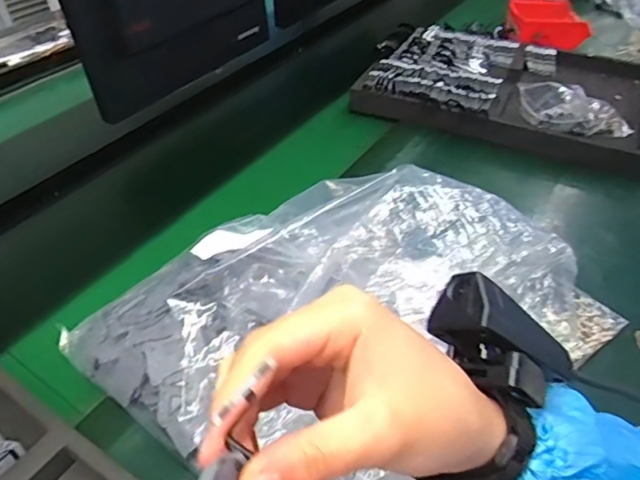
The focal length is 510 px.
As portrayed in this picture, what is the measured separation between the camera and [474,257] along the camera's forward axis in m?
0.337

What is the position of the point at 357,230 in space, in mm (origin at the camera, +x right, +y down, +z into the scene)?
(26, -7, 352)

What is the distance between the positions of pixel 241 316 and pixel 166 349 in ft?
0.220

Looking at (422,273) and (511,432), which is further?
(422,273)

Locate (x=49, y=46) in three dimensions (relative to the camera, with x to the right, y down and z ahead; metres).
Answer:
(-0.543, -0.388, 0.999)

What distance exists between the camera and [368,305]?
19.3cm

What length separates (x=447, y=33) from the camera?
91.5 centimetres

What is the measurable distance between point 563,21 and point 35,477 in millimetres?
1078

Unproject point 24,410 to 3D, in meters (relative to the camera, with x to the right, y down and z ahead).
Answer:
(-0.234, 0.134, 0.403)

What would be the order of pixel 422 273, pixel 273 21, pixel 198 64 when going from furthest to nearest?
pixel 273 21
pixel 198 64
pixel 422 273

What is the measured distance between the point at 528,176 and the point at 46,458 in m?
0.632

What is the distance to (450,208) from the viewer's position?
0.356 m

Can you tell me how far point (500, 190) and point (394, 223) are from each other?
41.3 centimetres

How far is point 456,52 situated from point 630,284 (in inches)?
19.06

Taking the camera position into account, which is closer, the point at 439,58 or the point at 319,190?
the point at 319,190

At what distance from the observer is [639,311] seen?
539 mm

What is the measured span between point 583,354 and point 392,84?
0.474 metres

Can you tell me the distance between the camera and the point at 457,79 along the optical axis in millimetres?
796

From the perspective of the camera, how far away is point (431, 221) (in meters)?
0.351

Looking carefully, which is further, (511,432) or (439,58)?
(439,58)

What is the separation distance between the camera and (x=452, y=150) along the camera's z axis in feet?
2.393

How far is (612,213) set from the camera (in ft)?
2.081

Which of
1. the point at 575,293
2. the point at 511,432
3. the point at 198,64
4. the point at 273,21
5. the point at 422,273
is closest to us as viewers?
the point at 511,432
